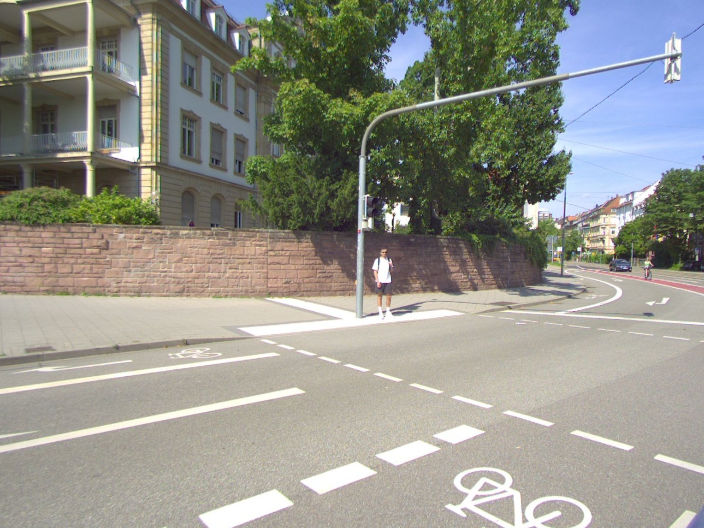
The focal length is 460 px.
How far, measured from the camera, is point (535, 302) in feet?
55.4

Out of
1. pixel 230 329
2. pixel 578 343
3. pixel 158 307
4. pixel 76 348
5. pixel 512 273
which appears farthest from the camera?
pixel 512 273

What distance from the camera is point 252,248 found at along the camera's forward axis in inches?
626

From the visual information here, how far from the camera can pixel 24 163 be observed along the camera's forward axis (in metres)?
25.7

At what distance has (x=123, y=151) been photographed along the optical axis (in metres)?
27.4

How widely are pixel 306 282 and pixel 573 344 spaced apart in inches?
394

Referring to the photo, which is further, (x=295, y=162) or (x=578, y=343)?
(x=295, y=162)

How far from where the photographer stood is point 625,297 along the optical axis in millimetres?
20017

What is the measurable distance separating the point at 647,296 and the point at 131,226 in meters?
21.4

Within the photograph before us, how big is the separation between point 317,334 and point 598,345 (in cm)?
546

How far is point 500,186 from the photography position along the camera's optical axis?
33525 millimetres

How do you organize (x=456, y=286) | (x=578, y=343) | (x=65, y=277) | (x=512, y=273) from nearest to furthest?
1. (x=578, y=343)
2. (x=65, y=277)
3. (x=456, y=286)
4. (x=512, y=273)

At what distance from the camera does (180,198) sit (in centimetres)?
2936

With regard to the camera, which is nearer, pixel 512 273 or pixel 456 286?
pixel 456 286

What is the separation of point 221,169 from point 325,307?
2244 centimetres

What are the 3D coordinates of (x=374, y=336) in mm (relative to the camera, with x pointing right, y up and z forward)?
(455, -1430, 9323)

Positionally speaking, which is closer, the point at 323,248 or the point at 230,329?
the point at 230,329

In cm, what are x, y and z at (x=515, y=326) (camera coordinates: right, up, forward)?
(393, -144, 1090)

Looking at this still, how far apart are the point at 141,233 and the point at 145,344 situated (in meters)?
8.05

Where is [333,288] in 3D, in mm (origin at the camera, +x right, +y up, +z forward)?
(-669, -876, 17011)

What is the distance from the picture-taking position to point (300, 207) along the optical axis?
614 inches

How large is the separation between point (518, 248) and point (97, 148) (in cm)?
2428

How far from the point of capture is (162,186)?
27.3m
